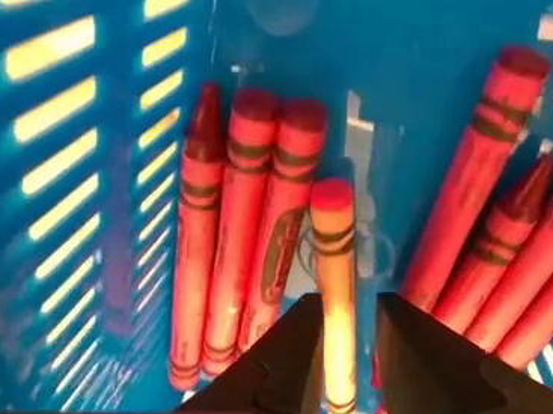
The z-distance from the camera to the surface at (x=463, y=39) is 83 millimetres.
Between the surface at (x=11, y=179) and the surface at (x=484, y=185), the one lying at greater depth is the surface at (x=484, y=185).
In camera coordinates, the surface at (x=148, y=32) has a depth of 84 millimetres.
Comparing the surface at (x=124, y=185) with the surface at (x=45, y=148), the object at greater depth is the surface at (x=124, y=185).
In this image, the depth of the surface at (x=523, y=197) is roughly 93 millimetres.
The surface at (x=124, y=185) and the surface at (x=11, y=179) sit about 27 millimetres from each other.
